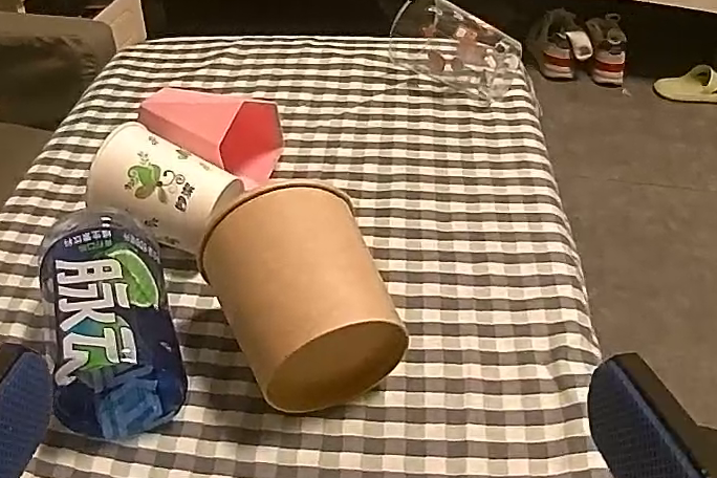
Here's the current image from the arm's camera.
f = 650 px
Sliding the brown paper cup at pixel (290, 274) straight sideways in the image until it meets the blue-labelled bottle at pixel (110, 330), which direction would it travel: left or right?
Left.
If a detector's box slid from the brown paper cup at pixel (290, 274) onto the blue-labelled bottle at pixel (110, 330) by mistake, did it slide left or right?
Left.
